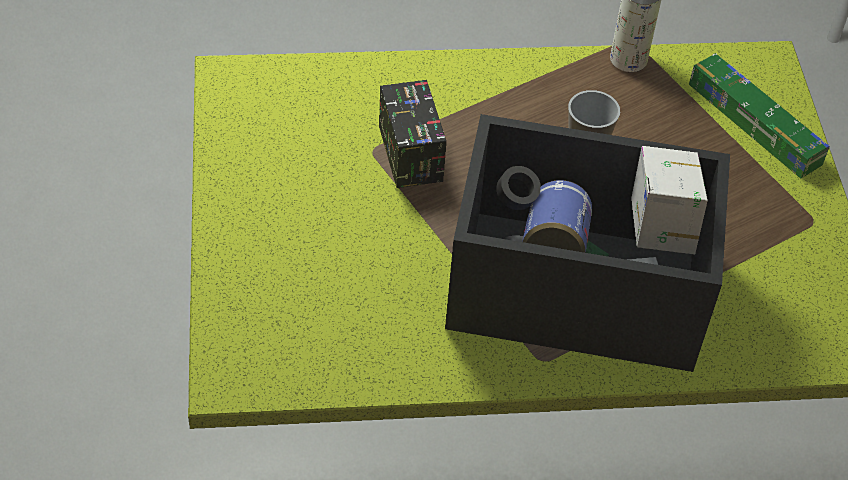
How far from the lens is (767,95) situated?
2.00 meters

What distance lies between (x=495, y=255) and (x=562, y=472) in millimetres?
1022

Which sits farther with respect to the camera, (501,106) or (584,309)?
(501,106)

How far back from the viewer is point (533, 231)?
1685mm

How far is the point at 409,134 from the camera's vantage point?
1.87 m

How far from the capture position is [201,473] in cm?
254.6

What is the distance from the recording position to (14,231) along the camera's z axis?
9.404 ft

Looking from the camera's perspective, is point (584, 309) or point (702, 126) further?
point (702, 126)

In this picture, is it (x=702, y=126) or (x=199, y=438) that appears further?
(x=199, y=438)

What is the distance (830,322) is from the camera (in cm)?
180.7

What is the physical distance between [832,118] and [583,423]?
98.5 centimetres

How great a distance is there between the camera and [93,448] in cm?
256.8

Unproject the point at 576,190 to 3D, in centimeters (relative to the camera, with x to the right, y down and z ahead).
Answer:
(18.1, -5.9, 175.1)

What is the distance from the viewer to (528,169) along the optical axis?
1.75m

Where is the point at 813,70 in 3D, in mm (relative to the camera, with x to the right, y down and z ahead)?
(862, -375, 3259)

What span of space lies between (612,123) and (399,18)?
1484 millimetres

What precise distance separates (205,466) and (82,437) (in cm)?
22.6
